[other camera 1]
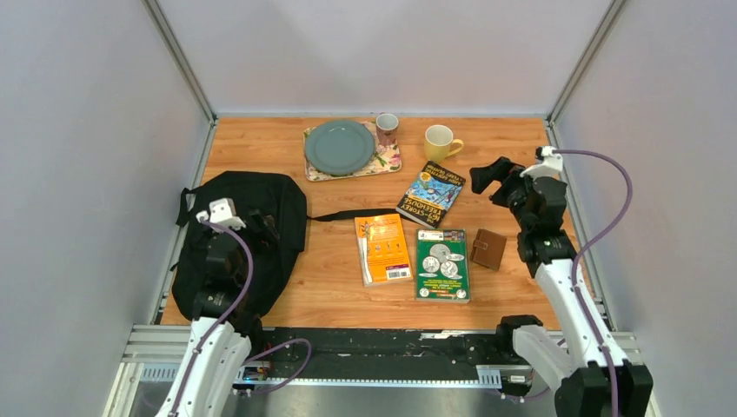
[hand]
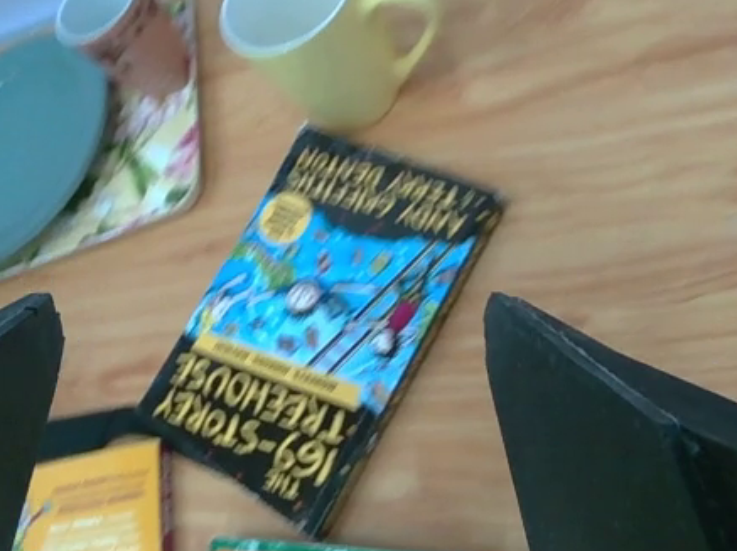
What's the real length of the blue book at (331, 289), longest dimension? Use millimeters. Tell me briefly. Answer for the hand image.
Taking its longest dimension, the blue book at (331, 289) measures about 195 mm.
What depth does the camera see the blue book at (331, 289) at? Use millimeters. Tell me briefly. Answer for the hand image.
The depth of the blue book at (331, 289) is 393 mm.
